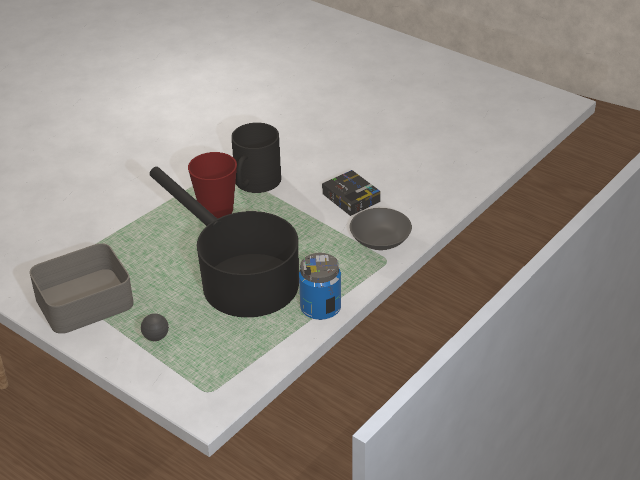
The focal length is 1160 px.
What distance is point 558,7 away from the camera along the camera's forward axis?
406.1 cm

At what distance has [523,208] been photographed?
3697mm

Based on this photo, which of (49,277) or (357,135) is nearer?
(49,277)

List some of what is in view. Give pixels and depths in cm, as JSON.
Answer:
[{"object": "bin", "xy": [81, 288], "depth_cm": 199.5}, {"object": "pot", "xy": [242, 254], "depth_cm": 205.4}]

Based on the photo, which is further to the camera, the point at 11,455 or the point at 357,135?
the point at 11,455

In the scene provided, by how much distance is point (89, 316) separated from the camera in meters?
1.918

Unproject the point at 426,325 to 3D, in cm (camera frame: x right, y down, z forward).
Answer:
(30.1, 24.1, 328.4)

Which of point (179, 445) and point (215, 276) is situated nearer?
point (215, 276)

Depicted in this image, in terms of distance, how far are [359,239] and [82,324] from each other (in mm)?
497

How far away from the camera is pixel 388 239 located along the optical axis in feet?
6.822

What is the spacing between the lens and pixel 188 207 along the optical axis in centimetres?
201.2

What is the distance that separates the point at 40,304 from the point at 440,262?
69.38 inches

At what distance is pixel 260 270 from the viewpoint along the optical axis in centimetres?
202.0

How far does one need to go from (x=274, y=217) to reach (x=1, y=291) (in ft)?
1.596

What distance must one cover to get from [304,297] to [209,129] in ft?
1.999

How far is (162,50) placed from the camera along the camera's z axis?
263.8 cm

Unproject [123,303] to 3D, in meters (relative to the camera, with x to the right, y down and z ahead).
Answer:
(-0.328, 0.106, 1.939)

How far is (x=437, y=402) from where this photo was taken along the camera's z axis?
5.130ft
